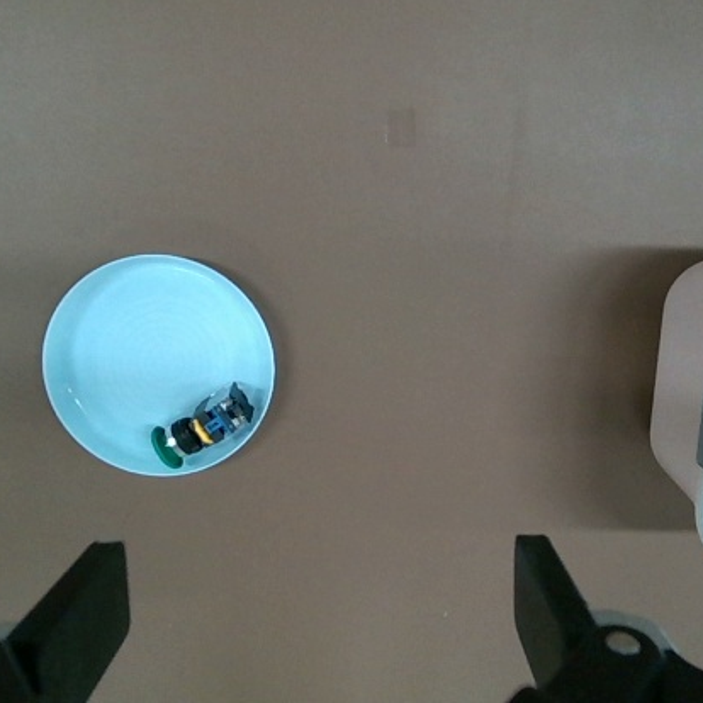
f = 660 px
In the wrist view, the vertical jog that puts the tool tip in line with the blue plate at pixel column 155, row 330 is 0.7cm up.
Measured along the approach axis, the fingertips are short of the blue plate at pixel column 155, row 330 by 37.6cm.
To center on the blue plate at pixel column 155, row 330, the arm must translate left.
